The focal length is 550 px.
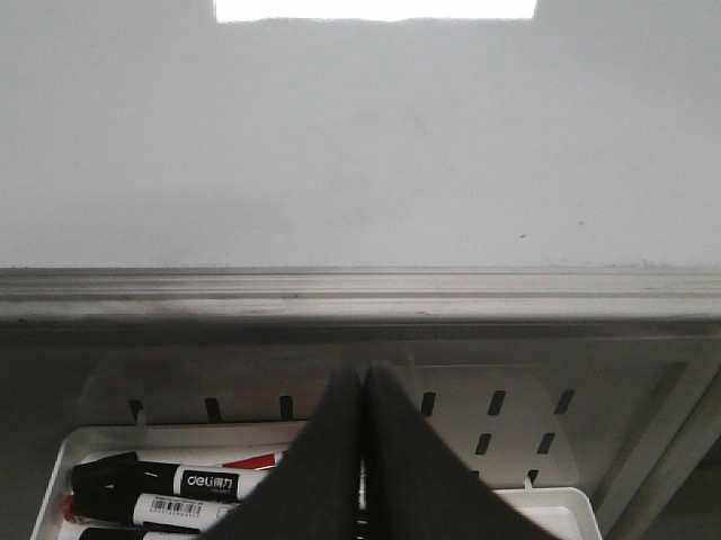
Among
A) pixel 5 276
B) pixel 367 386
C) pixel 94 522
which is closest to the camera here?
pixel 367 386

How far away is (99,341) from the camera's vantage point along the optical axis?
207 millimetres

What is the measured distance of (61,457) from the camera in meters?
0.295

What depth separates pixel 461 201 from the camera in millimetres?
204

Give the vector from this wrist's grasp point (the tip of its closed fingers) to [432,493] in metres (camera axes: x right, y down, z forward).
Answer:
(0.008, -0.003, -0.048)

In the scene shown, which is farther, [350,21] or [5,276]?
[350,21]

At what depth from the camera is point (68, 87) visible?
19.8cm

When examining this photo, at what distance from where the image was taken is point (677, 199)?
0.212 m

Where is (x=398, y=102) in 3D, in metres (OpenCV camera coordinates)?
(0.012, -0.058, 0.207)

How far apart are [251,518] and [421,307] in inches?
5.41

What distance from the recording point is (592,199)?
0.682 ft

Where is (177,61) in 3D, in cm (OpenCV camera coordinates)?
(-6.8, -7.2, 20.3)

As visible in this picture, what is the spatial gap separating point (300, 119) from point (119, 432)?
0.631ft

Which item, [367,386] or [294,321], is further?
[294,321]

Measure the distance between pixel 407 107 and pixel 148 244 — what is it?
10.7 centimetres

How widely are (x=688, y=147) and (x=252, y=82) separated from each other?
0.171 m

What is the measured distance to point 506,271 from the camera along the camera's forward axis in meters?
0.201

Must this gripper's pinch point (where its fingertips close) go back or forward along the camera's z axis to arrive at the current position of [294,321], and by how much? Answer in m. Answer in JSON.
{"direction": "forward", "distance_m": 0.079}

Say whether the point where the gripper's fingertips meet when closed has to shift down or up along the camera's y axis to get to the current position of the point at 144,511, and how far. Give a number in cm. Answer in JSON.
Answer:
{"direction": "down", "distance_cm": 9.2}

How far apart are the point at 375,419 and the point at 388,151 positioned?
13.2 cm

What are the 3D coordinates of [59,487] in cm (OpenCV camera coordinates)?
(-15.9, 11.9, 28.9)

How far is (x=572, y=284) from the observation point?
20.1cm

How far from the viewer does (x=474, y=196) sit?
0.671 feet

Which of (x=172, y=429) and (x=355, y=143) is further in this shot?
(x=172, y=429)

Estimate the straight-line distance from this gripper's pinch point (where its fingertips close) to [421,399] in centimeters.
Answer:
15.4

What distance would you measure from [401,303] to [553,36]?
12.6 centimetres

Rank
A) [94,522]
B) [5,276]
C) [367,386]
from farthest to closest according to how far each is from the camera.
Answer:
1. [94,522]
2. [5,276]
3. [367,386]
